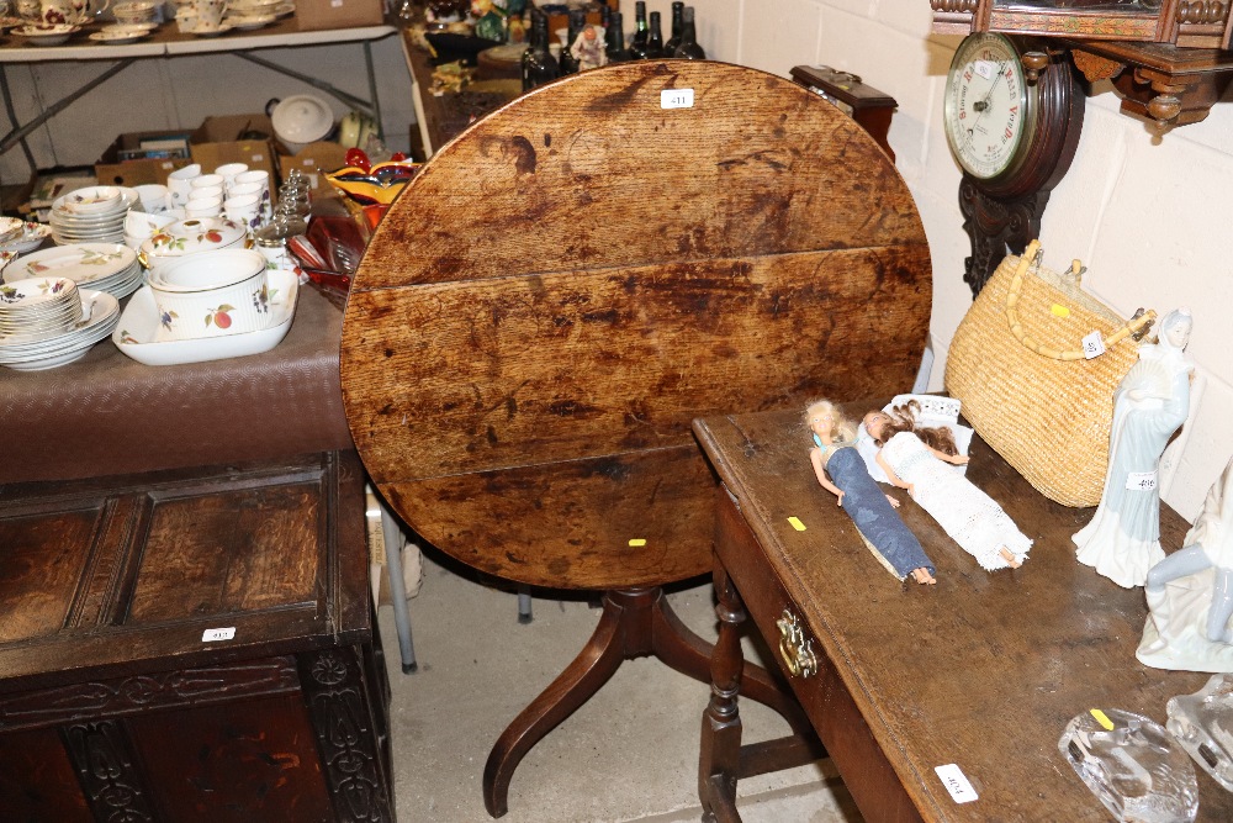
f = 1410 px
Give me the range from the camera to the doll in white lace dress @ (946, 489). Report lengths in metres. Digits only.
1.5

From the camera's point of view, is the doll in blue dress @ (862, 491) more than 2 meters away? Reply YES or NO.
NO

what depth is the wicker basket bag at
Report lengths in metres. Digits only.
1.6

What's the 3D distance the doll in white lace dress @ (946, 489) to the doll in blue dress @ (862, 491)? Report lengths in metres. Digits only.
0.1

